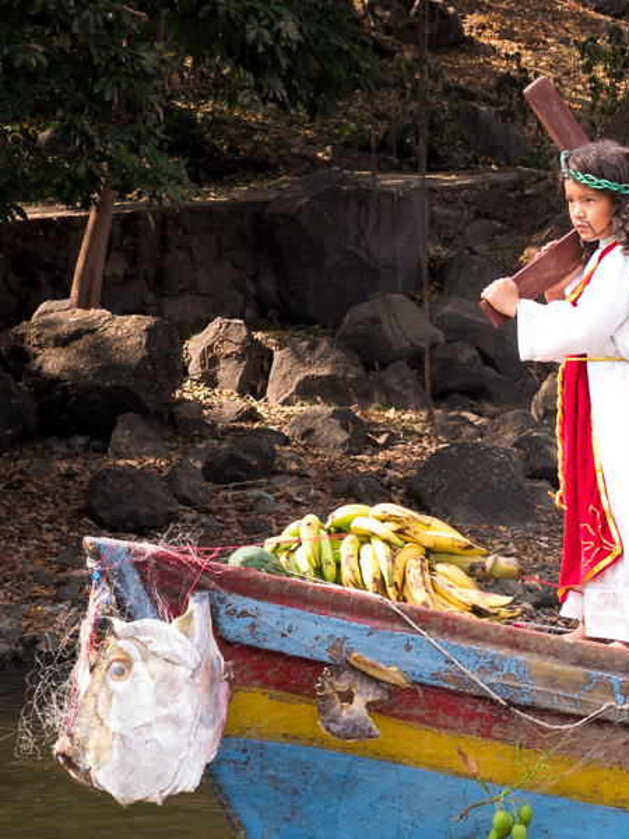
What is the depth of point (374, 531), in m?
7.961
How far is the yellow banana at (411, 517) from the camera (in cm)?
818.7
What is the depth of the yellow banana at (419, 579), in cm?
779.7
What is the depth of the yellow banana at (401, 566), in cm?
787.5
